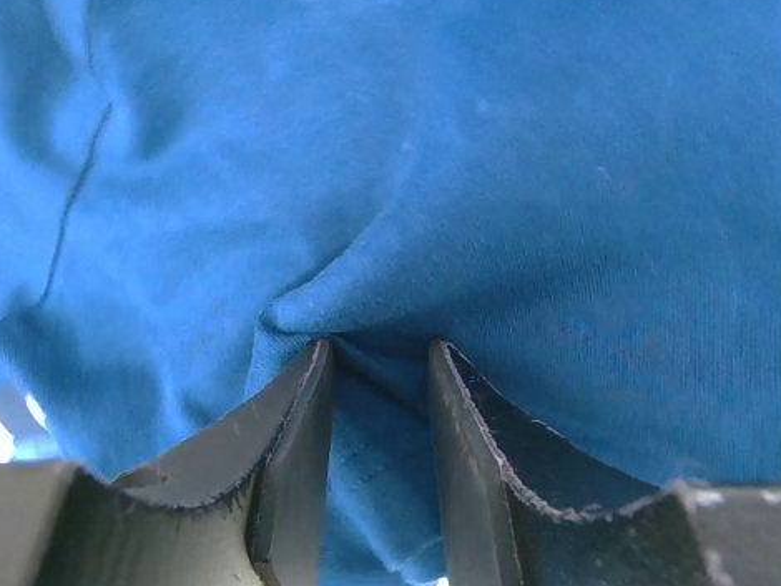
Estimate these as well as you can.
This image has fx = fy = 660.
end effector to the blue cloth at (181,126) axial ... 1.7 inches.
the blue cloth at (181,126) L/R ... Left.
